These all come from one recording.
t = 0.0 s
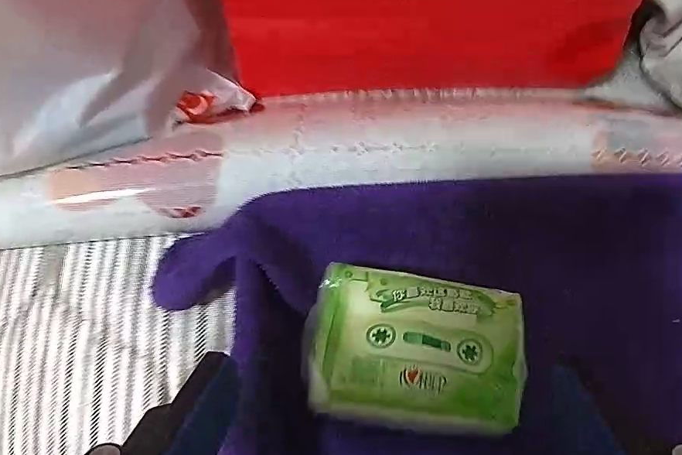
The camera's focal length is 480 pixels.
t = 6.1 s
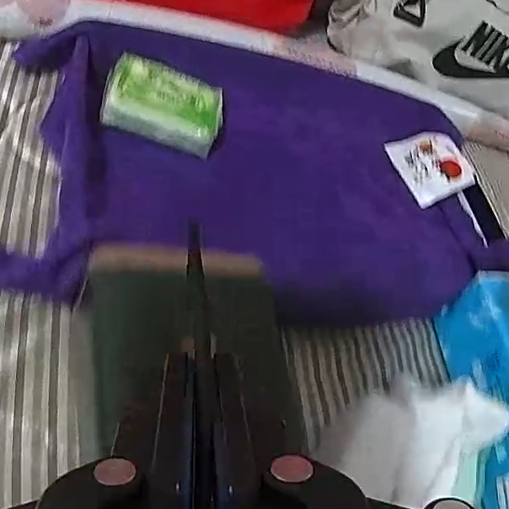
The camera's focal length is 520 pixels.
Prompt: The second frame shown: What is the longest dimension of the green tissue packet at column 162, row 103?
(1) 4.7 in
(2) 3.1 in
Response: (2)

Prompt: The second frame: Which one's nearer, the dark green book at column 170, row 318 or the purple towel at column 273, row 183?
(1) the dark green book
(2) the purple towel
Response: (1)

